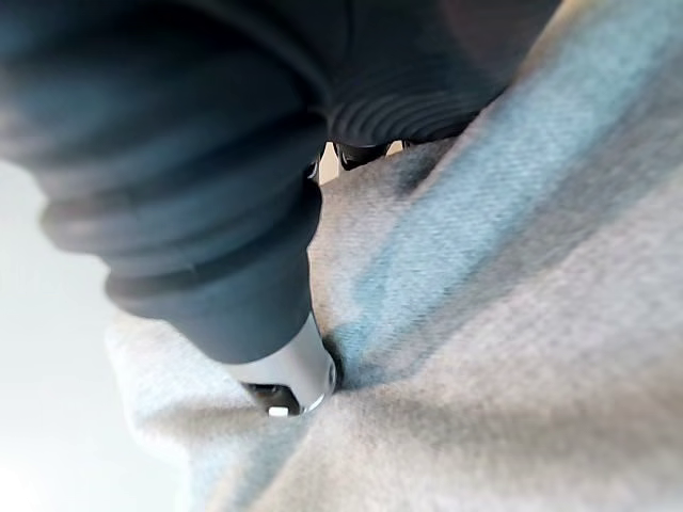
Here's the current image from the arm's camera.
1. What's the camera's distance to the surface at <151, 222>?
51 mm
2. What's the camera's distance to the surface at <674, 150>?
71 mm
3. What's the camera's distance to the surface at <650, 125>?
77 mm
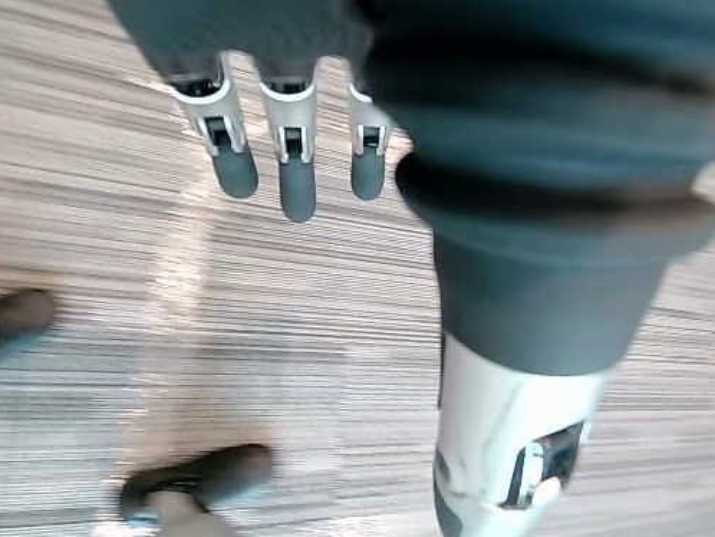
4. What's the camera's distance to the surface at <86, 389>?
513 mm
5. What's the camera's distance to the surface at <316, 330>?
612 mm
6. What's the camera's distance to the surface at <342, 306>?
629 mm
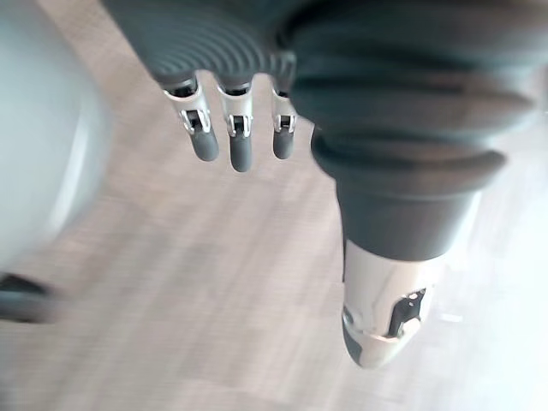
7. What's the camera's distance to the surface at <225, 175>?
589 mm
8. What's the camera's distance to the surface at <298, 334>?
678 mm
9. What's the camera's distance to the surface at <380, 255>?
69 mm
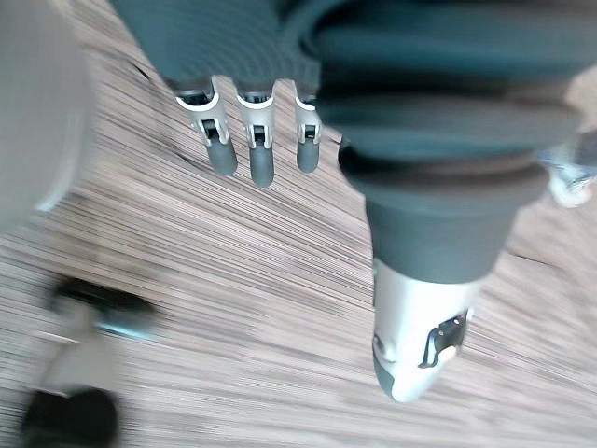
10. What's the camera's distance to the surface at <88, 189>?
483 mm
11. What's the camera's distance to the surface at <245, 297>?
635 mm
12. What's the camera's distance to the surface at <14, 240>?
447 mm
